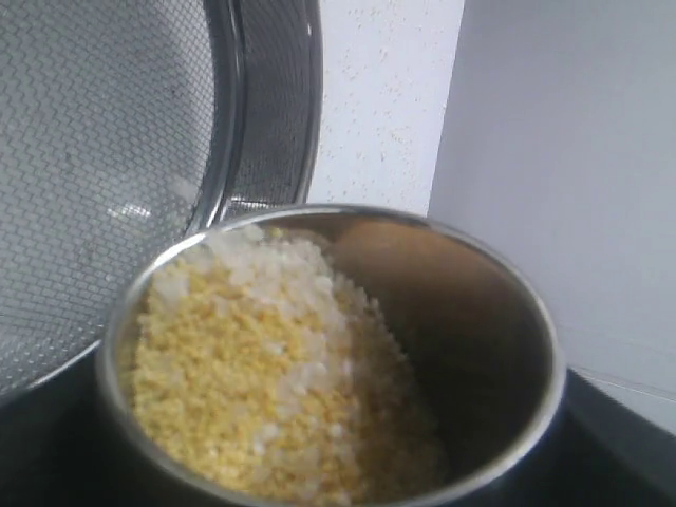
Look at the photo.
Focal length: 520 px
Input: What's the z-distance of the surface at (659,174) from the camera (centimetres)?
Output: 78.5
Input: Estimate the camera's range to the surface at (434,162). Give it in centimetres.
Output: 49.8
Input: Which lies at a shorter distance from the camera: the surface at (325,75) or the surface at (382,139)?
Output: surface at (325,75)
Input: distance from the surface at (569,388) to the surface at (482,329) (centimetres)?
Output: 2.7
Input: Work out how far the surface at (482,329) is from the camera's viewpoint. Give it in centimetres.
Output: 10.7
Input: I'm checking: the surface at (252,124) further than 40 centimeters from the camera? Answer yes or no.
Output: No
